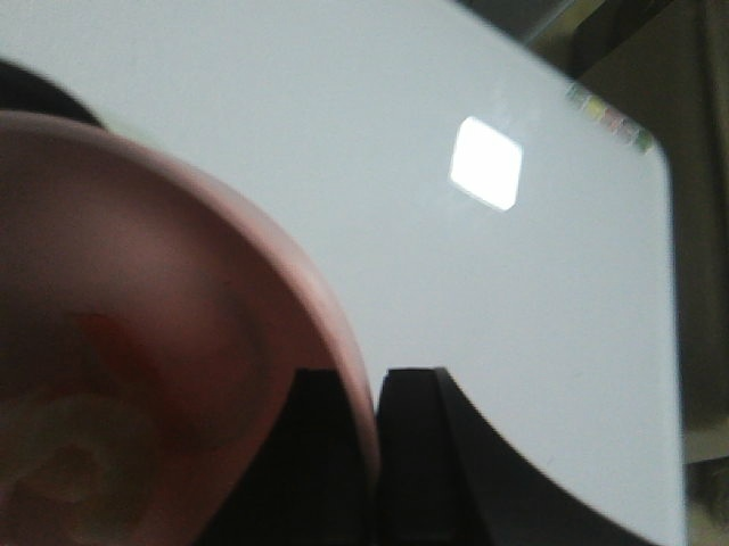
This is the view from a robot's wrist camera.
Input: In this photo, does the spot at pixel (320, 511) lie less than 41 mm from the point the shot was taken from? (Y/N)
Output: N.
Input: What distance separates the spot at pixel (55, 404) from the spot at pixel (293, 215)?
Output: About 290 mm.
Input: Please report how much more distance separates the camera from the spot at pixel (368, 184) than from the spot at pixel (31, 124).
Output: About 378 mm.
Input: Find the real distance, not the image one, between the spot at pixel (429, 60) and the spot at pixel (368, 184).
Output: About 192 mm.
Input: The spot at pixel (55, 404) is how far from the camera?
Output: About 167 mm.
